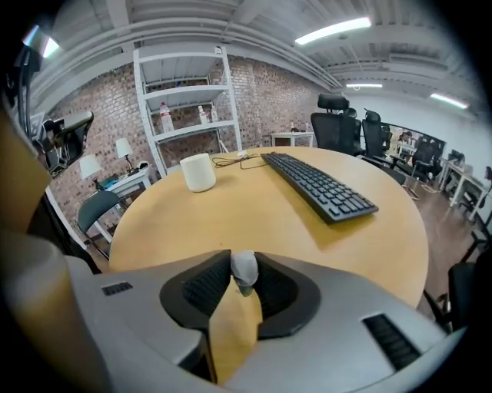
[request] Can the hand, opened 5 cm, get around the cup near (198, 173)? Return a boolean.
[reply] False
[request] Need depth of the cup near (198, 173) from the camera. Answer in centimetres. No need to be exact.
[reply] 28 cm.
